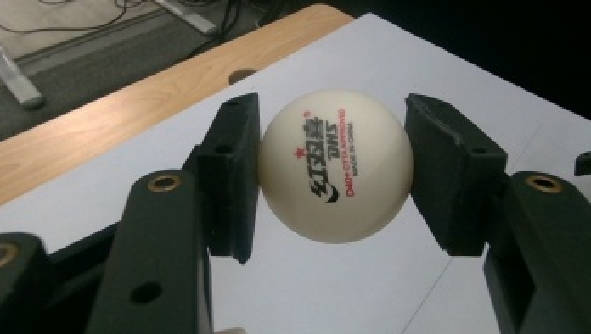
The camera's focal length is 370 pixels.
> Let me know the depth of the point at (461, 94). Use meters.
I'd estimate 0.466 m.
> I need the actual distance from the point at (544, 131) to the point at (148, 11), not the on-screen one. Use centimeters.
Best guess: 193.9 cm.
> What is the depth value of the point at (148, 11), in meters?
It's roughly 1.876 m from the lens.
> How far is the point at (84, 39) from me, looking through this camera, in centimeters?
The depth is 166.0 cm.
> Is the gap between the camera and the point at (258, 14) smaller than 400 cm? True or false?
True.
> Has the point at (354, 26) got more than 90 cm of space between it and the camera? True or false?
False.
